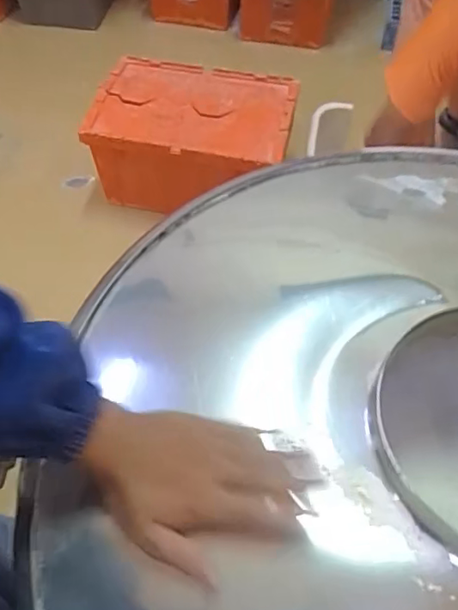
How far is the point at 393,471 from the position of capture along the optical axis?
43.5 centimetres

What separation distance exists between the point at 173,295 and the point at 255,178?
21.10 inches

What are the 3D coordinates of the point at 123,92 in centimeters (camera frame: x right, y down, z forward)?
(-37.9, -75.3, 186.5)

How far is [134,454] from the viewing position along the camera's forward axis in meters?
0.419

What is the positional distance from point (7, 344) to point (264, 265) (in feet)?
2.477

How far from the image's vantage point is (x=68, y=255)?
213.3 cm

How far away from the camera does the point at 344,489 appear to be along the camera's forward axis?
0.436 metres

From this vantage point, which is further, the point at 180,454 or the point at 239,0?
the point at 239,0

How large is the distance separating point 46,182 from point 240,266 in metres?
1.313

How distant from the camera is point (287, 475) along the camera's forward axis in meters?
0.406

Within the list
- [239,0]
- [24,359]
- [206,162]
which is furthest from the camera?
[239,0]

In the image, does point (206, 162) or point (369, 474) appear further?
point (206, 162)

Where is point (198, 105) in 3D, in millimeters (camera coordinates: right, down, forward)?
(-106, -647, 1731)

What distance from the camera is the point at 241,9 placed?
101.06 inches

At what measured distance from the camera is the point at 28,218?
2148 millimetres

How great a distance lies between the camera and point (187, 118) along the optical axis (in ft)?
5.696

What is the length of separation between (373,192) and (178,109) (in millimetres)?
1204

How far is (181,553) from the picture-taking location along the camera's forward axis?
0.399m

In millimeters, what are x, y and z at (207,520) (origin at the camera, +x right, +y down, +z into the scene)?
(-18, 154, 416)

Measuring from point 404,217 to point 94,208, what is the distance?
151.8 cm

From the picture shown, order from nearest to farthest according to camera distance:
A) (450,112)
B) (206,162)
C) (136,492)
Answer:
(136,492), (206,162), (450,112)

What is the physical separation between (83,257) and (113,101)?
641 mm

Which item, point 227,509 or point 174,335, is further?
point 174,335
